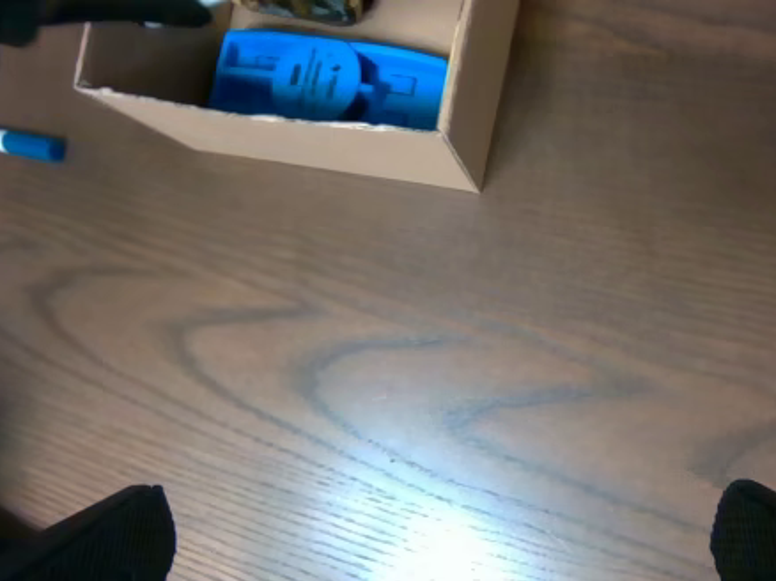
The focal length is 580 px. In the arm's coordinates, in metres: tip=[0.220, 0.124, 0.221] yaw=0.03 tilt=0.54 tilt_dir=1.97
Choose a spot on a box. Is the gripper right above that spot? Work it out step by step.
Box: at (146, 68)
Where the gripper would land: (528, 407)
Error right in the image ~ -0.204 m
Error up in the image ~ 0.188 m
Image right, in the arm's axes = (cos(yaw), sin(yaw)) = (cos(0.03), sin(0.03)) = (1.000, 0.030)
Image up, in the arm's axes = (-sin(yaw), cos(yaw)) = (-0.030, 1.000)
Move = error right * image right + error up * image up = -0.204 * (1.000, 0.030) + 0.188 * (-0.030, 1.000) = (-0.210, 0.182) m
Goal = tip + move = (0.220, 0.124) + (-0.210, 0.182) = (0.010, 0.306) m
Distance to move = sqrt((-0.210)**2 + 0.182**2) = 0.278 m
Lined up (within 0.02 m)? 0.278 >= 0.02, so no
